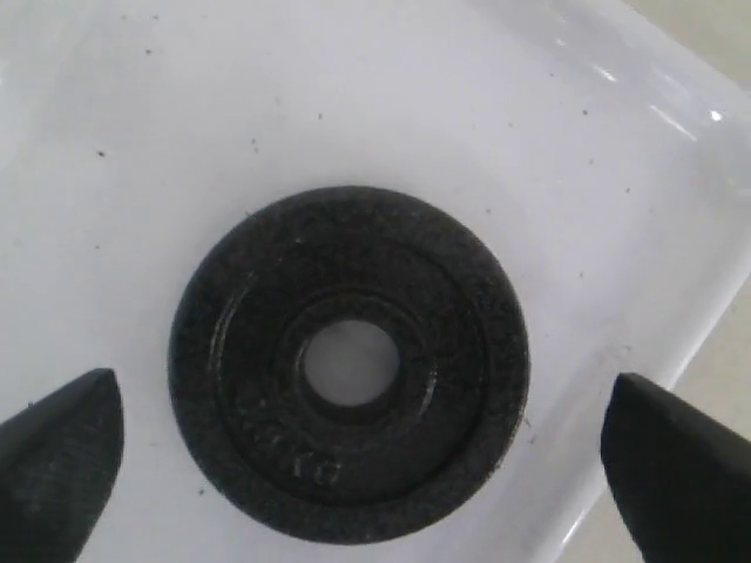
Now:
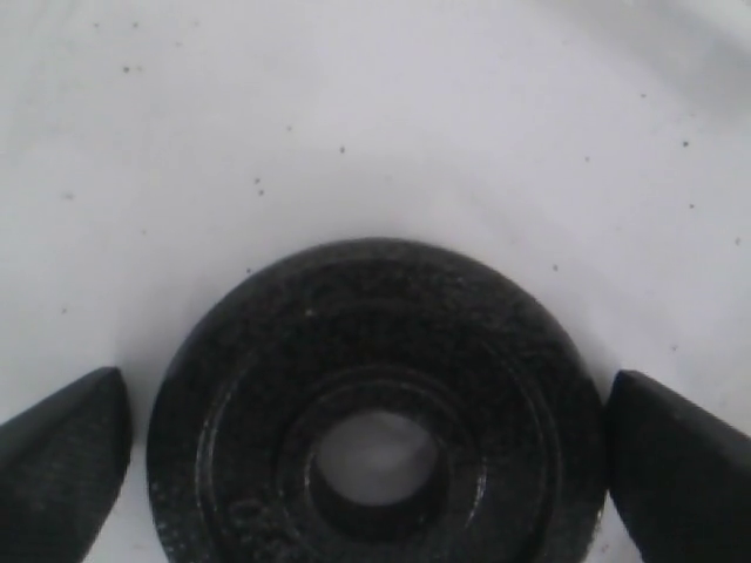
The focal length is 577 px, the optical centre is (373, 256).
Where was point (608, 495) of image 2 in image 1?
[532, 393]
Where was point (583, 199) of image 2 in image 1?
[507, 162]
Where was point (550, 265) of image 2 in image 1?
[483, 213]
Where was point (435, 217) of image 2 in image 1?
[395, 176]
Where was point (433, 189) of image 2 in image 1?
[393, 154]
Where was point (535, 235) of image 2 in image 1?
[471, 190]
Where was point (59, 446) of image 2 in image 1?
on the gripper
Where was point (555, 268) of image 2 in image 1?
[487, 215]
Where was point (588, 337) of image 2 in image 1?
[514, 269]
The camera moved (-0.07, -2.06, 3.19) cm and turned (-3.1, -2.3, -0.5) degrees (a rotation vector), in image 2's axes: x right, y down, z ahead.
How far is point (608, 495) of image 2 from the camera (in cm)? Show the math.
In image 1: (532, 393)
Lens distortion: small
Corrected for the turn = (532, 393) rotated by (3.1, 2.3, 0.5) degrees = (554, 363)
Disparity in y = 363 - 495 = -132 px
Pixels from centre = 363 - 256 = 107 px
Depth = (focal length · move down - pixels from centre · move ahead) / disparity = (577 · (-2.06) - 107 · 3.19) / (-132) = (-1188.62 - 341.33) / (-132) = -1529.95 / (-132) = 11.6 cm
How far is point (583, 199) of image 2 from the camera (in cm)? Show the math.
In image 1: (507, 162)
Lens distortion: small
Corrected for the turn = (507, 162) rotated by (3.1, 2.3, 0.5) degrees = (534, 130)
Disparity in y = 130 - 199 = -69 px
Pixels from centre = 130 - 256 = -126 px
Depth = (focal length · move down - pixels from centre · move ahead) / disparity = (577 · (-2.06) - (-126) · 3.19) / (-69) = (-1188.62 - (-401.94)) / (-69) = -786.68 / (-69) = 11.4 cm
